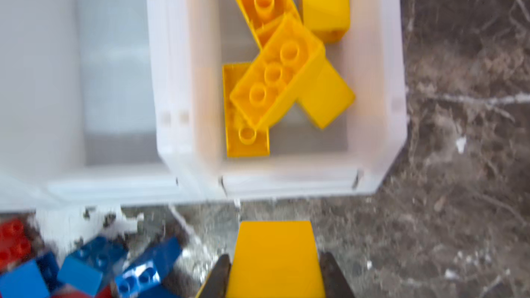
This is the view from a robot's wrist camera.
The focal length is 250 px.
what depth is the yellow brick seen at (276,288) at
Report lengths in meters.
0.076 meters
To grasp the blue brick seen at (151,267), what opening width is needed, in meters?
0.025 meters
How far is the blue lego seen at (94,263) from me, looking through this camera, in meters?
0.190 meters
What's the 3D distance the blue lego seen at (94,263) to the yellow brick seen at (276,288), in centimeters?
18.5 centimeters
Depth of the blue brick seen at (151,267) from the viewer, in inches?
7.1 inches
